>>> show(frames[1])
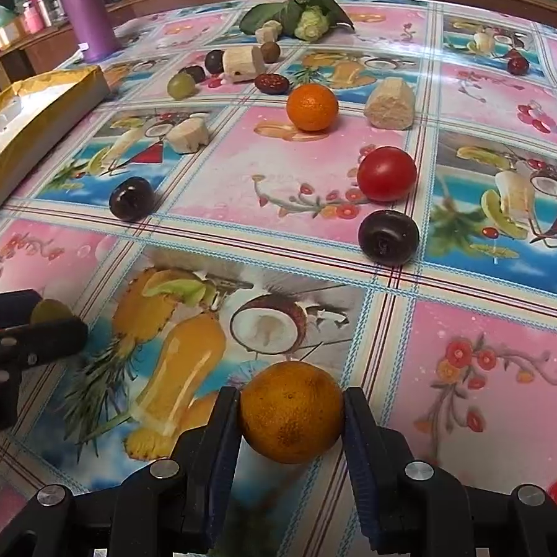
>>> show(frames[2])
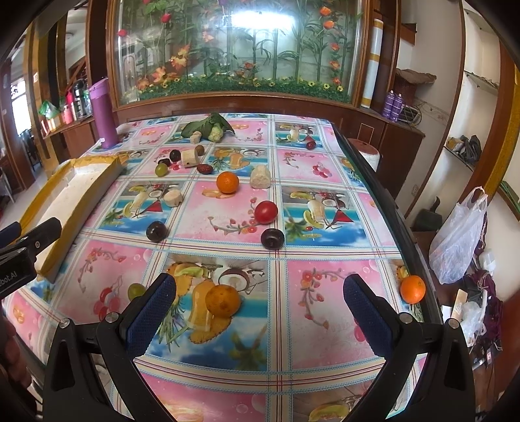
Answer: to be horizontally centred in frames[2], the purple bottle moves left.
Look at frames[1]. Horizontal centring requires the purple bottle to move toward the right.
